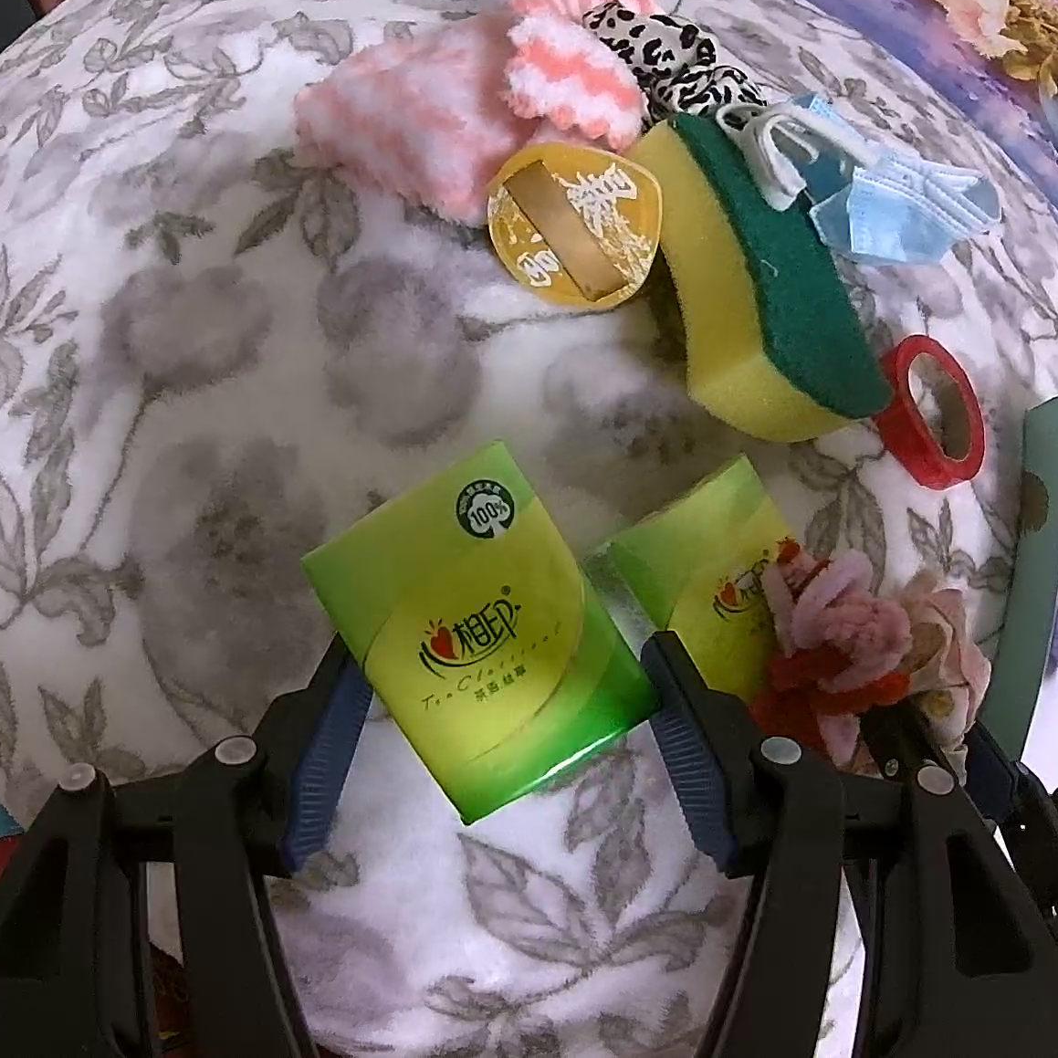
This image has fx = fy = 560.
Q: What's farther from the viewpoint: the floral blanket @ column 140, row 347 or the green tissue pack @ column 477, row 630?
A: the floral blanket
Q: Estimate how far the green tissue pack @ column 477, row 630 lies from the leopard-print scrunchie @ column 660, row 46 in the physical scene.
A: about 176 mm
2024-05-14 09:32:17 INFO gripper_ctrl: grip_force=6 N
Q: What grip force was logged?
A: The logged grip force was 6 N.
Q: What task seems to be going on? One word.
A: Grasping
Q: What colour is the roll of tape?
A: Red
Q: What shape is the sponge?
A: Wavy, curved block
